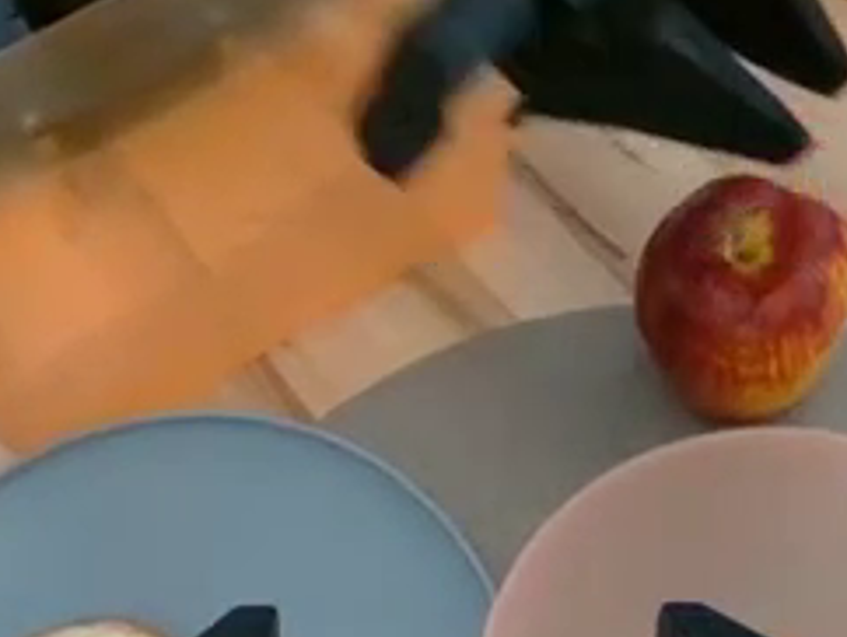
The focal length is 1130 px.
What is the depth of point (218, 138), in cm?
55.7
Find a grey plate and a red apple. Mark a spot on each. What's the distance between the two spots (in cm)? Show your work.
Grey plate: pixel (313, 568), depth ≈ 41.7 cm
Red apple: pixel (747, 299), depth ≈ 36.1 cm
Offset across the image ≈ 16.9 cm
Depth offset = 41.7 - 36.1 = 5.6 cm
Distance = √(offset across the image² + depth offset²) = √(16.9² + 5.6²) = 17.8 cm
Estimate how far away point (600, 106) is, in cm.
30.9
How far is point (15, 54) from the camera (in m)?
0.52
